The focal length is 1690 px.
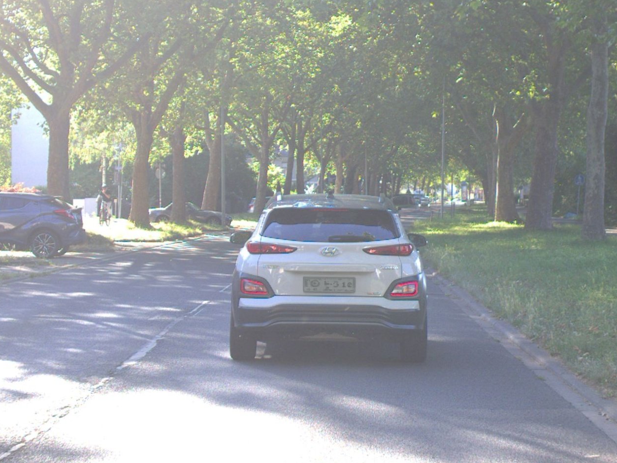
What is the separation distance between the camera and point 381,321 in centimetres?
1442

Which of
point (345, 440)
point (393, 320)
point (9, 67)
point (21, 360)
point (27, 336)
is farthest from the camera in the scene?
point (9, 67)

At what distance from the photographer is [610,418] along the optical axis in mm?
11931

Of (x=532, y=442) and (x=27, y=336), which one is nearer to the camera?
(x=532, y=442)

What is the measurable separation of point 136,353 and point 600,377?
4924mm

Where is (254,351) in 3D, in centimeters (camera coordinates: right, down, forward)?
(-48, 105, 1488)

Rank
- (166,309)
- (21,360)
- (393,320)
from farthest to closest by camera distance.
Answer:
(166,309)
(21,360)
(393,320)

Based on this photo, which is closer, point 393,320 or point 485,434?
point 485,434

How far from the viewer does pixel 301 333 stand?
14.4m

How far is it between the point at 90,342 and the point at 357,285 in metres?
4.19

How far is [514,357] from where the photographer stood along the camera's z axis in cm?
1656

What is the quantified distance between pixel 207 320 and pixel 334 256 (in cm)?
658

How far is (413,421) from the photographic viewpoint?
11684mm

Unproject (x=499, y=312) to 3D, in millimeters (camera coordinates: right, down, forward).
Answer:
(2546, 1074, 22478)

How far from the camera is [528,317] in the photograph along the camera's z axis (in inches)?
802

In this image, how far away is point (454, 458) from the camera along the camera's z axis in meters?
10.0

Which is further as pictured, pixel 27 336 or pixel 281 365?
pixel 27 336

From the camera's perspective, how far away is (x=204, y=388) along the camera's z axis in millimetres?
13669

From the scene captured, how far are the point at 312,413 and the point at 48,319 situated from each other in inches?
358

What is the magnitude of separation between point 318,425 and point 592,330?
268 inches

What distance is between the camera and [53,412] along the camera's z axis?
1213 centimetres

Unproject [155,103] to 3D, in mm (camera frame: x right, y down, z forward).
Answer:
(-5602, -4649, 61746)

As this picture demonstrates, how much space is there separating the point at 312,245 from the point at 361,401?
7.53ft
